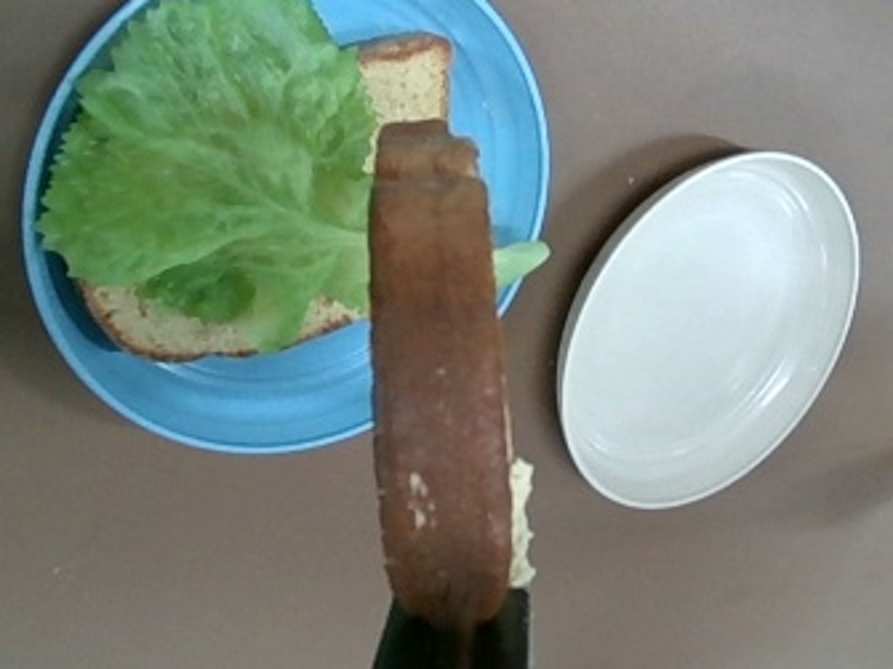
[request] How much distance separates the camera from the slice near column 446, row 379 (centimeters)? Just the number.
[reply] 13.6
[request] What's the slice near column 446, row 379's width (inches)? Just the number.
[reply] 0.7
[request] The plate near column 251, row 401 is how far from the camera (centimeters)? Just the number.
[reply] 40.3
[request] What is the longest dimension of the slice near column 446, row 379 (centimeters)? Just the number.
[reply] 8.1
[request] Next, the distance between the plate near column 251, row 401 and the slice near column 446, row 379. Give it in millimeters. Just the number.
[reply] 286
